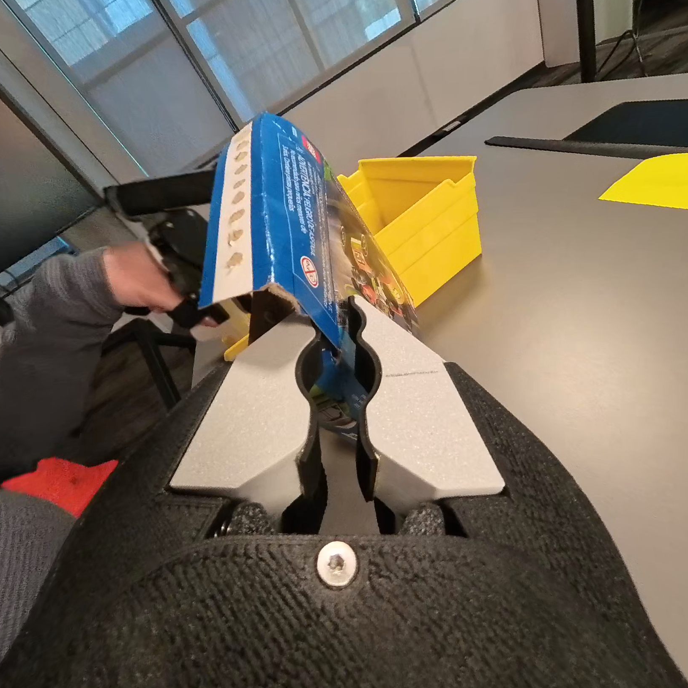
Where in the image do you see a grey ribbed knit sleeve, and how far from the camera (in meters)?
(23,361), 0.302 meters

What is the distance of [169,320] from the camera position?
8.743ft

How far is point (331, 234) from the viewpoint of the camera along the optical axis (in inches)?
5.83

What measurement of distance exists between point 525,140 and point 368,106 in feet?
8.282

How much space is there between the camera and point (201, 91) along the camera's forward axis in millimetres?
2241

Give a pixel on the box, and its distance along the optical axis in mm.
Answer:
(286,229), 114 mm

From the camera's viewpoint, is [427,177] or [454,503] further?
[427,177]

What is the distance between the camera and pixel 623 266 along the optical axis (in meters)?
0.272

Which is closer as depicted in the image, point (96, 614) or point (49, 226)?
point (96, 614)

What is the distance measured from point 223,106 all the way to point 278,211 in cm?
286.6

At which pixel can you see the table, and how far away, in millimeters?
(593,317), 256 millimeters

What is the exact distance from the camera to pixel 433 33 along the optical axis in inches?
94.08

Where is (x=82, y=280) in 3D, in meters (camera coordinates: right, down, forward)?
(-0.222, -0.055, 0.283)

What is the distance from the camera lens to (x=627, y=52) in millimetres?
2221

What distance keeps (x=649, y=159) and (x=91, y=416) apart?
2717mm

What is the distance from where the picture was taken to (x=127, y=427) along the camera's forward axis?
74.16 inches

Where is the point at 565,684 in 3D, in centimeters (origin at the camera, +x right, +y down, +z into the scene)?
(2.6, 3.9, 4.2)

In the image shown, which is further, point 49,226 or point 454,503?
point 49,226

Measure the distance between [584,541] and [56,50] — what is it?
316.3 cm

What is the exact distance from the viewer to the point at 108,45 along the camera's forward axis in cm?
200.1
